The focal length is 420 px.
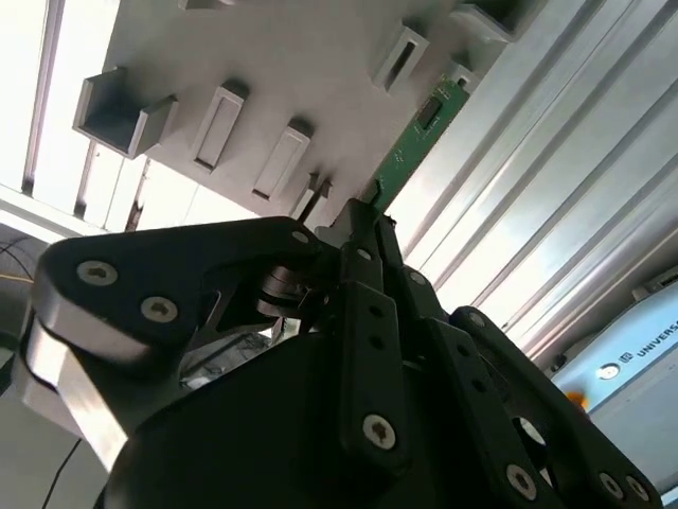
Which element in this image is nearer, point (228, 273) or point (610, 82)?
point (228, 273)

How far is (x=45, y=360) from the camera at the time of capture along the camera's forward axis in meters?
0.076

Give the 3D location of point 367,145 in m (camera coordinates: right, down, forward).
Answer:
(0.020, -0.071, 0.281)

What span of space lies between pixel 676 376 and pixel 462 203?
0.784 ft

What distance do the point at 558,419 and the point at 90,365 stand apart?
99 millimetres

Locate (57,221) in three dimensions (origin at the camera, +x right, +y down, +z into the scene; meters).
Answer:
(-0.223, -0.024, 0.331)

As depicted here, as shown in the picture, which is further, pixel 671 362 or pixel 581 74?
pixel 671 362

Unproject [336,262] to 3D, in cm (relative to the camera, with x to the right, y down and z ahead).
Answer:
(0.0, 0.3, 12.6)

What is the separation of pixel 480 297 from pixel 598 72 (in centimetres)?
18.2

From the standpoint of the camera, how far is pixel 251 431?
6.5 centimetres

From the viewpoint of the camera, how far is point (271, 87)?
0.264 m

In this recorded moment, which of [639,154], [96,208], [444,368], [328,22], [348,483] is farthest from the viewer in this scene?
[96,208]

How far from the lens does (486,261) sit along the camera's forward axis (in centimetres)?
33.3

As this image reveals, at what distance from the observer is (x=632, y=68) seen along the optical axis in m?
0.255

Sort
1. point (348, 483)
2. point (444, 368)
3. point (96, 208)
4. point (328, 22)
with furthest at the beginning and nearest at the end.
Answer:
point (96, 208) → point (328, 22) → point (444, 368) → point (348, 483)

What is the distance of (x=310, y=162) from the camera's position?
0.289 m

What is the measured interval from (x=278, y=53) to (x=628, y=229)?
0.282 metres

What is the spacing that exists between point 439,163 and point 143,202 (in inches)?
8.79

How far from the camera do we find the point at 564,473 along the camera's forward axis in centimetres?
8.9

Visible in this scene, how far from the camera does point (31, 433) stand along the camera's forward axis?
1388 mm

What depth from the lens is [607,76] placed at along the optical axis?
258mm

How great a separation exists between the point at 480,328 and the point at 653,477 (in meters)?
0.461

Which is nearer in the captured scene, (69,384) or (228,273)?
(69,384)
